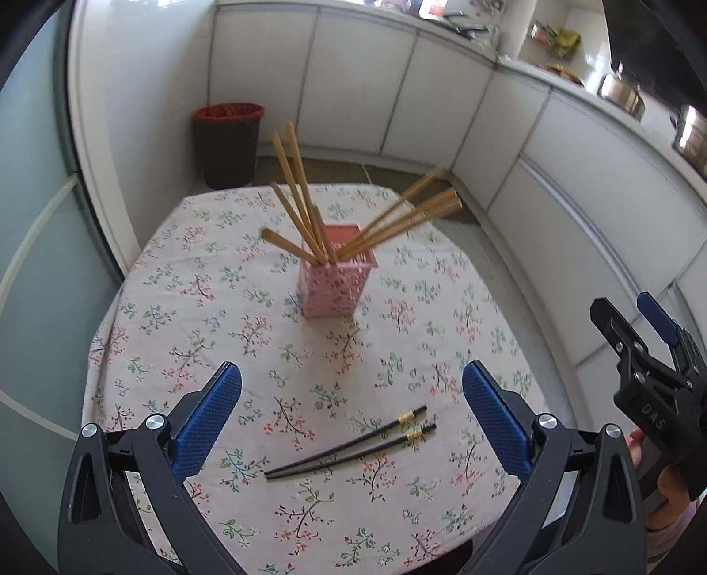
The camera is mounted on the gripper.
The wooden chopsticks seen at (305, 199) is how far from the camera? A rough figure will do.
It's about 0.29 metres away.
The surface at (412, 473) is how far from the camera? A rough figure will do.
It's about 0.25 metres away.
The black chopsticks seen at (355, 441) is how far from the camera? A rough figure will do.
It's about 0.26 metres away.
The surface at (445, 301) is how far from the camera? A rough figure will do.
It's about 0.42 metres away.
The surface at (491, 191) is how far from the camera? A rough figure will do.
It's about 1.01 metres away.
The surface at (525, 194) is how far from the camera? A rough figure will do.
It's about 0.83 metres away.
